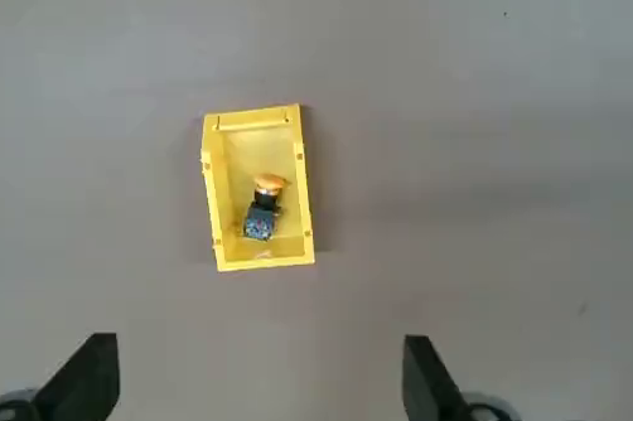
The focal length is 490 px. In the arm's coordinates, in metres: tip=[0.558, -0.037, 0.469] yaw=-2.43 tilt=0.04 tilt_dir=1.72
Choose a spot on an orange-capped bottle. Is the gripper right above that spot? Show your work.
Orange-capped bottle: pixel (261, 208)
Going straight down, the gripper lands at: (295, 174)
Gap right in the picture ≈ -0.042 m
Gap up in the picture ≈ -0.047 m
Picture right, in the arm's axes = (cos(yaw), sin(yaw)) = (cos(-2.43), sin(-2.43)) = (-0.757, -0.653)
Picture up, in the arm's axes = (-sin(yaw), cos(yaw)) = (0.653, -0.757)
Move = gap right × picture right + gap up × picture up = -0.042 × (-0.757, -0.653) + (-0.047) × (0.653, -0.757) = (0.001, 0.063) m
Target = tip + move = (0.558, -0.037) + (0.001, 0.063) = (0.559, 0.026) m
Length of the move = √(0.001² + 0.063²) = 0.063 m
Lined up (within 0.02 m)? 0.063 ≥ 0.02, so no
